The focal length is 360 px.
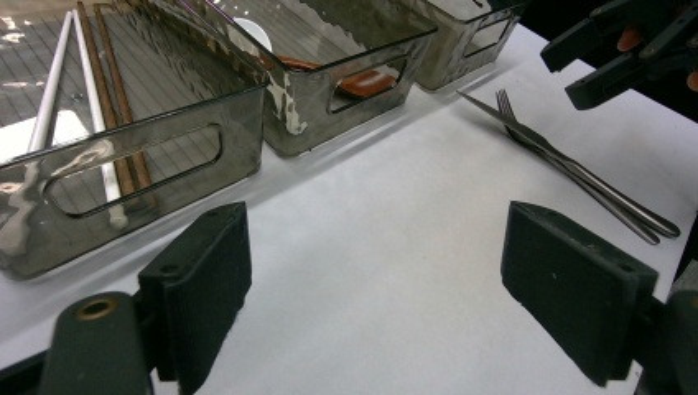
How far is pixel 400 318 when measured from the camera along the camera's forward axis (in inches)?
8.37

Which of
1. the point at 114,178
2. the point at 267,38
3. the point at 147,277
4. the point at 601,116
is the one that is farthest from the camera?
the point at 601,116

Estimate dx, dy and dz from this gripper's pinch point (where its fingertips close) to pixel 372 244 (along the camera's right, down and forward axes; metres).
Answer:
(0.007, 0.025, 0.128)

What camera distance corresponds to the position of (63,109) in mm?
249

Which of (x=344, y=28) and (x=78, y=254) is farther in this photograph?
(x=344, y=28)

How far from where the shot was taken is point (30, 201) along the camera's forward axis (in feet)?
0.49

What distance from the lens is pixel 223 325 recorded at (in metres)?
0.08

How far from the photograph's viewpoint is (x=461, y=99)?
375 millimetres

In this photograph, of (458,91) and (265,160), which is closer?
(265,160)

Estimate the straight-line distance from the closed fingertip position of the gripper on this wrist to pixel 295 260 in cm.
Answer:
12.1

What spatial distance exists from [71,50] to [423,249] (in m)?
0.32

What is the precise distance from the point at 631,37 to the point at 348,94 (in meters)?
0.23

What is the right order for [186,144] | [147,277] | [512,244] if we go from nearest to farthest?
[147,277]
[512,244]
[186,144]

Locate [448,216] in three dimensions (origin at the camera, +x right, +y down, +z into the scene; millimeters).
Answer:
(77, 15, 271)

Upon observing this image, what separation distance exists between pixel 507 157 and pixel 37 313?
13.94 inches

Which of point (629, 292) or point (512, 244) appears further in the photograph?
point (512, 244)

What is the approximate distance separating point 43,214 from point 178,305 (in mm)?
145

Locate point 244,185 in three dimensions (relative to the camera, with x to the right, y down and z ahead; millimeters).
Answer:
(-71, -8, 247)

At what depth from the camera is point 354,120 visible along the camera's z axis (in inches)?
11.71

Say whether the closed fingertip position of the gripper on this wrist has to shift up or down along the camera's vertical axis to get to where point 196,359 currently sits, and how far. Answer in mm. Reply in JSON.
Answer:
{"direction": "down", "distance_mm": 24}

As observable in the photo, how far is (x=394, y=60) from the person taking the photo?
27.2 cm

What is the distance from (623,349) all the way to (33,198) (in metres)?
0.20

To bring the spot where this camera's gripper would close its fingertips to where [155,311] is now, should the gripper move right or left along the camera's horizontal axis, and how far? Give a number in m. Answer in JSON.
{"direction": "left", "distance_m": 0.045}

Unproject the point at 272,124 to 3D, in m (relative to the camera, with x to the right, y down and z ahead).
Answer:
(-0.053, -0.052, 0.254)

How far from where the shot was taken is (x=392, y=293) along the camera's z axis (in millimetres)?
221

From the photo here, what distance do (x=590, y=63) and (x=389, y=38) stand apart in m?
0.39

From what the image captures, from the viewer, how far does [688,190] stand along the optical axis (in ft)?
1.20
